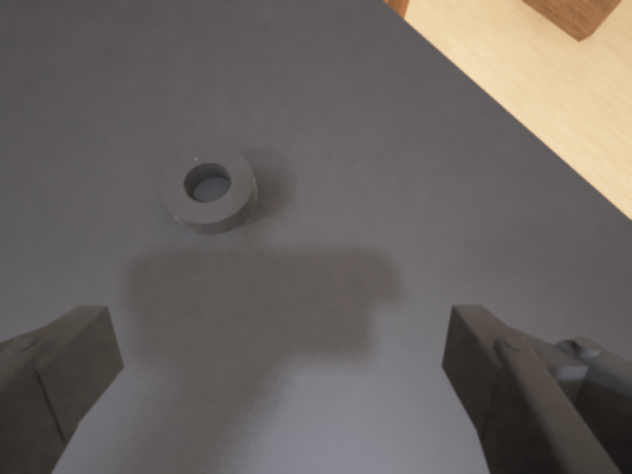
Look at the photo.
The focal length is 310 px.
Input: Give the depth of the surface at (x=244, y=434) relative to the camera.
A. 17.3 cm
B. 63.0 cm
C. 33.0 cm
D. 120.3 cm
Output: A
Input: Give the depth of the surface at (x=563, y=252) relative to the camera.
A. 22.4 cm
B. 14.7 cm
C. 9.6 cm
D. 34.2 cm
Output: A
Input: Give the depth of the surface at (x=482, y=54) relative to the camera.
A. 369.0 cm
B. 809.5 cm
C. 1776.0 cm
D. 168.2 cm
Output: D
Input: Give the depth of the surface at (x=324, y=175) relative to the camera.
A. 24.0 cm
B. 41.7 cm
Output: A
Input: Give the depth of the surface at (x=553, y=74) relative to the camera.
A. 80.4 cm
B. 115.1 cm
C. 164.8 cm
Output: C
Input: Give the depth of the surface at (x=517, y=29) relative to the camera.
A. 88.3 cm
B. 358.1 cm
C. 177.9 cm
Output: C
